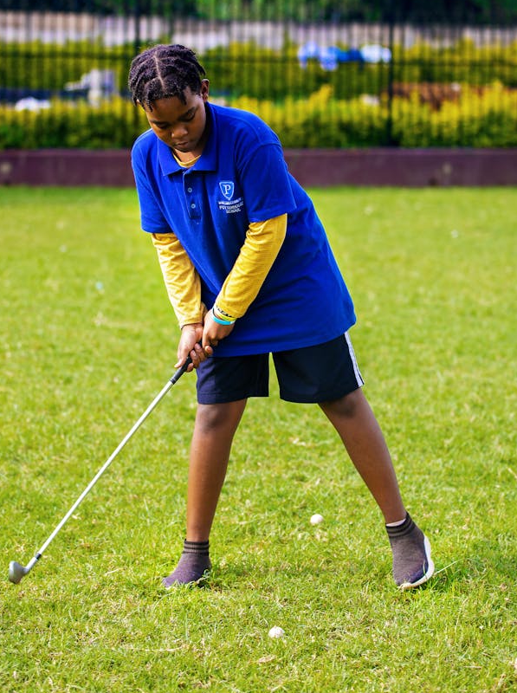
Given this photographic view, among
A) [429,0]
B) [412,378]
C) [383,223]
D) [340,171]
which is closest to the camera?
[412,378]

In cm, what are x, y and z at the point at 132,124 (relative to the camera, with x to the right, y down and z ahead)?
(-163, -288, 1355)

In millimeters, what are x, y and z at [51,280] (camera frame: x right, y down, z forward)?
(-1512, -484, 7667)

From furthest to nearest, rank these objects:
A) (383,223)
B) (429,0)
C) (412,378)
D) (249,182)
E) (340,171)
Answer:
1. (429,0)
2. (340,171)
3. (383,223)
4. (412,378)
5. (249,182)

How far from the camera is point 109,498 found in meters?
3.99

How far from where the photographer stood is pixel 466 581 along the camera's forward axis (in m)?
3.32

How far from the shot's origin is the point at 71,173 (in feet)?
43.0

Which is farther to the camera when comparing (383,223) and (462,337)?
(383,223)

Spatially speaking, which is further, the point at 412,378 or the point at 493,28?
the point at 493,28

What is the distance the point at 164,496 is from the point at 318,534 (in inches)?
26.0

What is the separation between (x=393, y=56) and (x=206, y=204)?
479 inches

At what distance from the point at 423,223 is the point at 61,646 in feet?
26.0

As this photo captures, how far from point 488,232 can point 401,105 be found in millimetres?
4649

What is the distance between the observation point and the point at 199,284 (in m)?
3.32

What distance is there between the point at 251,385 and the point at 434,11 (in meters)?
13.7

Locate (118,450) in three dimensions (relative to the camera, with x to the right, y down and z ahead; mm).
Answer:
(-431, 320, 3236)

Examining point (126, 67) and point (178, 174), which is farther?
point (126, 67)

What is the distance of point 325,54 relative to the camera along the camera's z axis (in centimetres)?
1746

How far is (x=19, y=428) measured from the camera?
467 cm

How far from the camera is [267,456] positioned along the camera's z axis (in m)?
4.40

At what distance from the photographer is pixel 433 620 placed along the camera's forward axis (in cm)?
308

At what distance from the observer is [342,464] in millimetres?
4313

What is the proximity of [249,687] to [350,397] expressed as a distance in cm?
94
